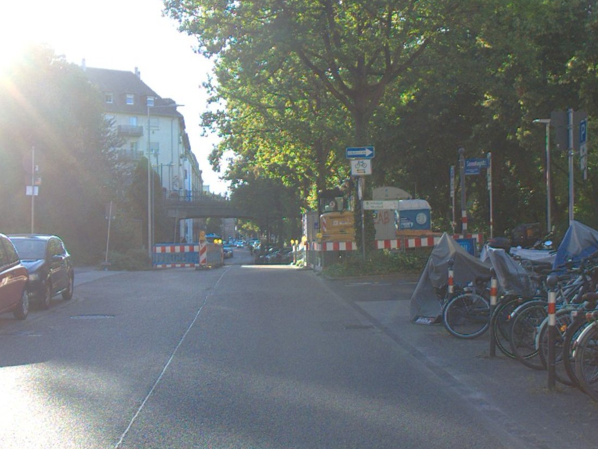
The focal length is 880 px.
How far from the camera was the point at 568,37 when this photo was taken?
115 feet

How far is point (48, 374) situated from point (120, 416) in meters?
2.68

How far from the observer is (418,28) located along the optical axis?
78.2 ft

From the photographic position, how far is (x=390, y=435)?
21.9 ft

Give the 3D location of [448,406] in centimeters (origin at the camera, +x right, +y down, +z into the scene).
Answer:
(130, 151, 778)

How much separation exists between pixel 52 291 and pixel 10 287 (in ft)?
11.7

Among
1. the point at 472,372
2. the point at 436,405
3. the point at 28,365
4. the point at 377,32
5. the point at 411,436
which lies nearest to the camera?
the point at 411,436

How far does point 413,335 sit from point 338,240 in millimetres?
15214

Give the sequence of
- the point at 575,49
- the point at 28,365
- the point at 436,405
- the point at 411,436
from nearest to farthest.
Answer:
1. the point at 411,436
2. the point at 436,405
3. the point at 28,365
4. the point at 575,49

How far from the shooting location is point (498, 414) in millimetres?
7517

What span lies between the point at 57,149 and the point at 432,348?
3296 cm

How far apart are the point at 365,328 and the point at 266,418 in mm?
6626

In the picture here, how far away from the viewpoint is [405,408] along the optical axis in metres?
7.58

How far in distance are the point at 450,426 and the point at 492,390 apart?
1.63 m

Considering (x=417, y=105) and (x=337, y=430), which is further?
(x=417, y=105)

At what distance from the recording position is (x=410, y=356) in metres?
10.9

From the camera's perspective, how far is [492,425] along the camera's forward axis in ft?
23.2

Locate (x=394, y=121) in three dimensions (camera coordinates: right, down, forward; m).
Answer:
(4.02, -4.15, 37.51)

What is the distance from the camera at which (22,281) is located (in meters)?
15.3

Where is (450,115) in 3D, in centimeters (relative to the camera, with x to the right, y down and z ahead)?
(699, -478, 4097)

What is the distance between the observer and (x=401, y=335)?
42.5 feet

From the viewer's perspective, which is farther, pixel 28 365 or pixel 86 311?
pixel 86 311
